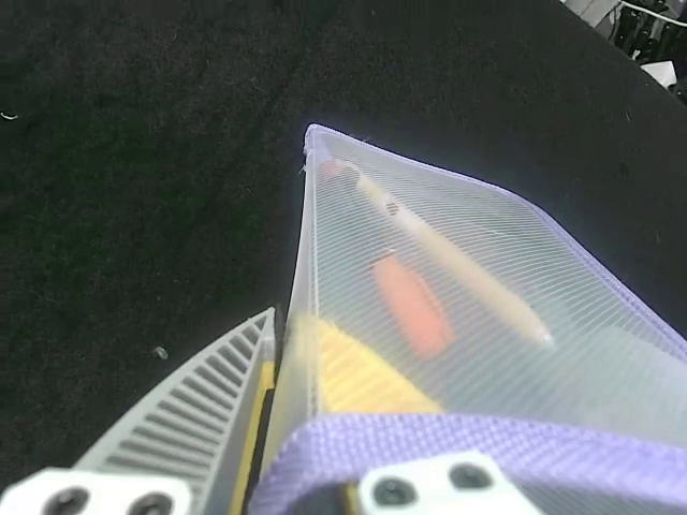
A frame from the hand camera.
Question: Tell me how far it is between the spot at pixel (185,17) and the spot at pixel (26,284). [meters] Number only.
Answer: 0.146

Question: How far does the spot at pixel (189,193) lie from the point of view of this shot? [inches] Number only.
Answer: 9.1

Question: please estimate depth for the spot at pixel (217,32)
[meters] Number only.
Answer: 0.246

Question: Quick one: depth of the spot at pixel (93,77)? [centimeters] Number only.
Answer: 22.8

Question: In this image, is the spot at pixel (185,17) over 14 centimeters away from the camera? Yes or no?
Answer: Yes.

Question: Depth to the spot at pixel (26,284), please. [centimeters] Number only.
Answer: 21.2

